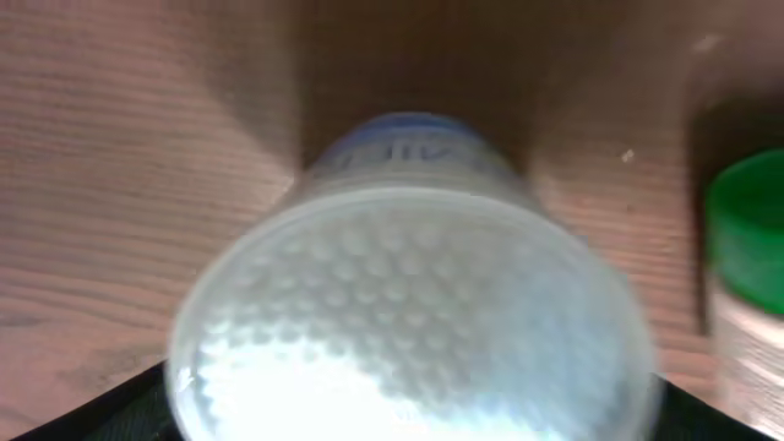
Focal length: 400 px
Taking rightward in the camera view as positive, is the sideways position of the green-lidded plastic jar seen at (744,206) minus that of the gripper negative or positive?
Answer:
positive
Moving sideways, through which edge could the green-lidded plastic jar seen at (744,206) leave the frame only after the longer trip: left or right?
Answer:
left
